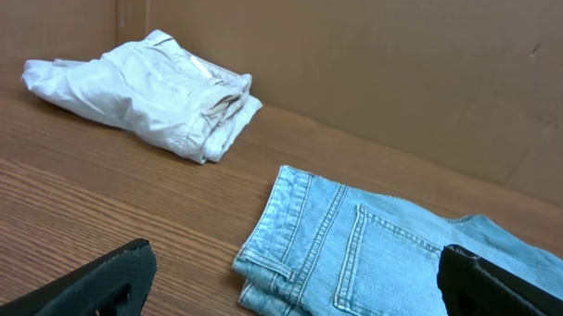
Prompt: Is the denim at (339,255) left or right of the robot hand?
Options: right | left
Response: right

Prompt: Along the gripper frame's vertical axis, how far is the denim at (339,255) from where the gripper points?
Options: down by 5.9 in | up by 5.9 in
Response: down by 5.9 in

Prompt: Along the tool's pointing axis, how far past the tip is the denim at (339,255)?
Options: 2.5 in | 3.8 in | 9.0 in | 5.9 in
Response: 5.9 in

